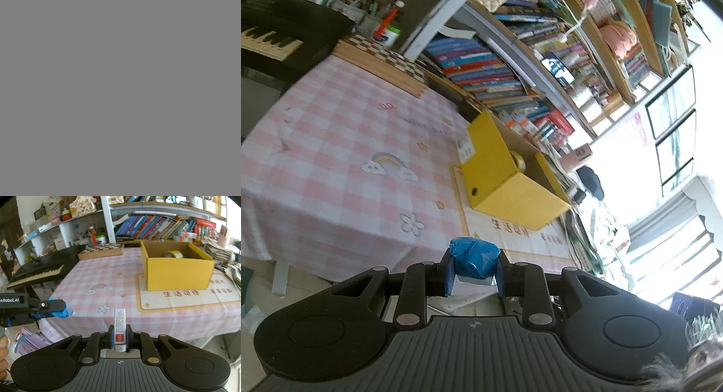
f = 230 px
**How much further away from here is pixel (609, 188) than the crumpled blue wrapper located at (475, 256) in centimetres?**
185 cm

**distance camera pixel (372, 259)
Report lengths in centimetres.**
29 cm

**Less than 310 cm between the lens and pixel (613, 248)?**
yes

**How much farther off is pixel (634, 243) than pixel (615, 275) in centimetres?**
96 cm

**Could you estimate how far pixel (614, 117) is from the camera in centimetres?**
98 cm

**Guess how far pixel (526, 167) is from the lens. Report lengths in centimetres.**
66 cm

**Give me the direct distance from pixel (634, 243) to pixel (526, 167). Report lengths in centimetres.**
367 cm

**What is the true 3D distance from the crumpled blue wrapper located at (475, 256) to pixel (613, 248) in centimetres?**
257 cm

